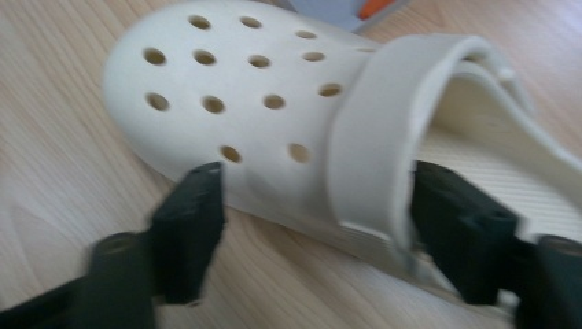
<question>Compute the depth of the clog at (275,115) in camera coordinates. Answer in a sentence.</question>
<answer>The scene depth at the clog at (275,115) is 11.9 centimeters.</answer>
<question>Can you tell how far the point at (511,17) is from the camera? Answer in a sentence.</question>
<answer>The camera is separated from the point at (511,17) by 20.7 centimeters.</answer>
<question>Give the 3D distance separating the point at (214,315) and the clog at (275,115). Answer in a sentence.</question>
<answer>The direct distance between the point at (214,315) and the clog at (275,115) works out to 11.9 centimeters.</answer>
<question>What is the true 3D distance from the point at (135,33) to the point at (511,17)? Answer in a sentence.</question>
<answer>Taking depth into account, the point at (135,33) and the point at (511,17) are 24.0 centimeters apart.</answer>
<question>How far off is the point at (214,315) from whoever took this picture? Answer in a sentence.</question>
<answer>The distance between the lens and the point at (214,315) is 16.5 centimeters.</answer>
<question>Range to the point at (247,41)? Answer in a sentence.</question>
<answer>In this image, the depth of the point at (247,41) is roughly 13.4 centimeters.</answer>
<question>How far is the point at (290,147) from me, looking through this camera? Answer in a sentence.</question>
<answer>From the lens, the point at (290,147) is about 11.6 centimeters away.</answer>
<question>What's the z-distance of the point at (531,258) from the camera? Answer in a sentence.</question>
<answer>Measured from the camera, the point at (531,258) is 6.2 centimeters away.</answer>
